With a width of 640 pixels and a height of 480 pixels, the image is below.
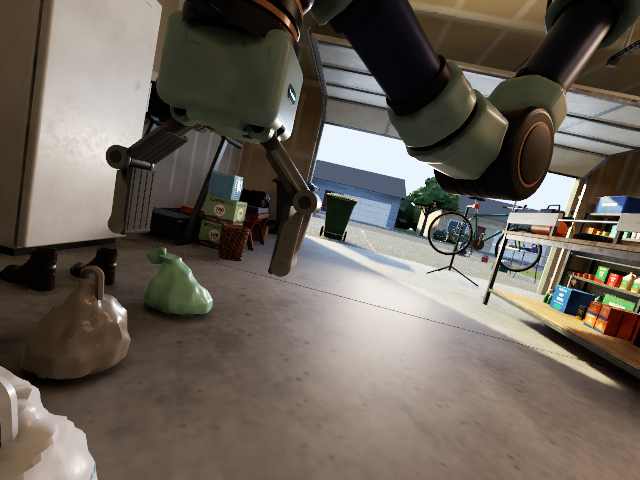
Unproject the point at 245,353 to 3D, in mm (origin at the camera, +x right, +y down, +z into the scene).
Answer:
(-320, 488, 1241)

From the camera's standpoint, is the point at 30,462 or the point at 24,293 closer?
the point at 30,462

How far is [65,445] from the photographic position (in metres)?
0.519

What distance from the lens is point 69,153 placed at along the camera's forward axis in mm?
1726

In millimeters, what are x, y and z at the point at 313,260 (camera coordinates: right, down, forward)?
(-81, 254, 3581)

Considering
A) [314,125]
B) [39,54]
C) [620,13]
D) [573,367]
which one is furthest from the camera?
[314,125]

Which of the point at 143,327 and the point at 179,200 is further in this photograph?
the point at 179,200

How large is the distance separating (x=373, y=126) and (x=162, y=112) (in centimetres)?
366.6

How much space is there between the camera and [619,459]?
1.135 m

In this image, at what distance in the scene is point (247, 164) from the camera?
5930 mm

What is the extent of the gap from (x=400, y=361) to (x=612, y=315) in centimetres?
203.7

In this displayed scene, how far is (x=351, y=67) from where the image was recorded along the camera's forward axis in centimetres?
394.8

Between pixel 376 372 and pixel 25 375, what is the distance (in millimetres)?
1255

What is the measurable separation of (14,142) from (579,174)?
731.9 centimetres

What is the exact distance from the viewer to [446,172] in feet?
1.031

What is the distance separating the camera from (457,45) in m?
3.595

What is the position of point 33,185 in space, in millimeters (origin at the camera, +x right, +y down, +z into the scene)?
(-1567, -298, 1578)

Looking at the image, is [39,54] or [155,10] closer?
[39,54]

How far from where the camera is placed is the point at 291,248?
0.175 metres

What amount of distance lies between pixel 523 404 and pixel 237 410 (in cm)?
133.4

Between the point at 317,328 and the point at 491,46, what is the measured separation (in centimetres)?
394.6

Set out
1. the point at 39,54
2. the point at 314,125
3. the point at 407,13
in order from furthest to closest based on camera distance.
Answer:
the point at 314,125 → the point at 39,54 → the point at 407,13

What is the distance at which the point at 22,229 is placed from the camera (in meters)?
1.598
